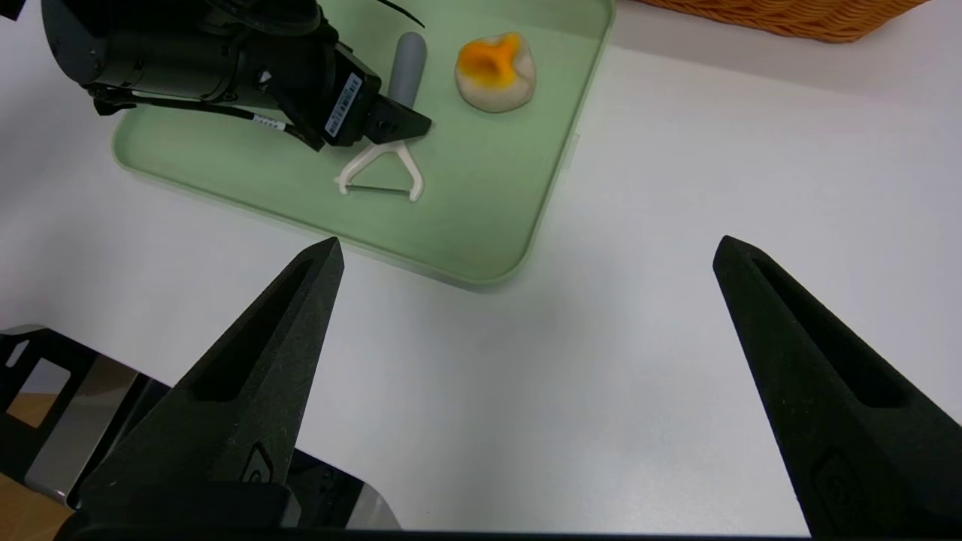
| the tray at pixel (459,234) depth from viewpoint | 35.7 centimetres |
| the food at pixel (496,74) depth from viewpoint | 34.5 centimetres |
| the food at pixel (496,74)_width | 5.8 centimetres |
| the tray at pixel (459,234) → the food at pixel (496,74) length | 11.7 centimetres |
